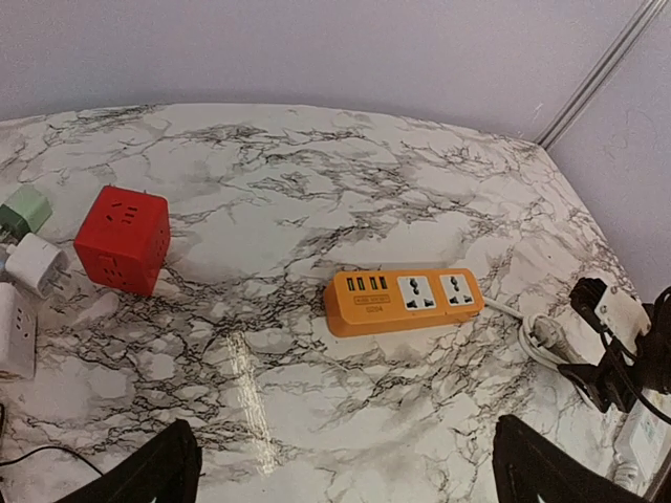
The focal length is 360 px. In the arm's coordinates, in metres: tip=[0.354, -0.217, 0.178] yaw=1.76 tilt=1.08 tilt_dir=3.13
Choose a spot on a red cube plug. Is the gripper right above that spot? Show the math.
Red cube plug: at (122, 241)
Going straight down, the gripper lands at: (265, 461)
Error right in the image ≈ -0.126 m
Error up in the image ≈ 0.127 m
Image right, in the arm's axes = (cos(yaw), sin(yaw)) = (cos(1.76), sin(1.76)) = (-0.188, 0.982)
Image up, in the arm's axes = (-sin(yaw), cos(yaw)) = (-0.982, -0.188)
Move = error right · image right + error up · image up = -0.126 · (-0.188, 0.982) + 0.127 · (-0.982, -0.188) = (-0.101, -0.148) m
Goal = tip + move = (0.354, -0.217) + (-0.101, -0.148) = (0.253, -0.365) m
Length of the move = √((-0.101)² + (-0.148)²) = 0.179 m
Lined up (within 0.02 m)? 0.179 ≥ 0.02, so no
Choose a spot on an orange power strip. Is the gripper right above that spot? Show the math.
Orange power strip: at (369, 303)
Going straight down, the gripper lands at: (265, 461)
Error right in the image ≈ 0.072 m
Error up in the image ≈ 0.129 m
Image right, in the arm's axes = (cos(yaw), sin(yaw)) = (cos(1.76), sin(1.76)) = (-0.188, 0.982)
Image up, in the arm's axes = (-sin(yaw), cos(yaw)) = (-0.982, -0.188)
Move = error right · image right + error up · image up = 0.072 · (-0.188, 0.982) + 0.129 · (-0.982, -0.188) = (-0.140, 0.046) m
Goal = tip + move = (0.354, -0.217) + (-0.140, 0.046) = (0.214, -0.171) m
Length of the move = √((-0.140)² + 0.046²) = 0.147 m
Lined up (within 0.02 m)? 0.147 ≥ 0.02, so no
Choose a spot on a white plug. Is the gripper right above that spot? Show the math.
White plug: at (36, 262)
Going straight down, the gripper lands at: (265, 461)
Error right in the image ≈ -0.211 m
Error up in the image ≈ 0.112 m
Image right, in the arm's axes = (cos(yaw), sin(yaw)) = (cos(1.76), sin(1.76)) = (-0.188, 0.982)
Image up, in the arm's axes = (-sin(yaw), cos(yaw)) = (-0.982, -0.188)
Move = error right · image right + error up · image up = -0.211 · (-0.188, 0.982) + 0.112 · (-0.982, -0.188) = (-0.070, -0.228) m
Goal = tip + move = (0.354, -0.217) + (-0.070, -0.228) = (0.284, -0.445) m
Length of the move = √((-0.070)² + (-0.228)²) = 0.239 m
Lined up (within 0.02 m)? 0.239 ≥ 0.02, so no
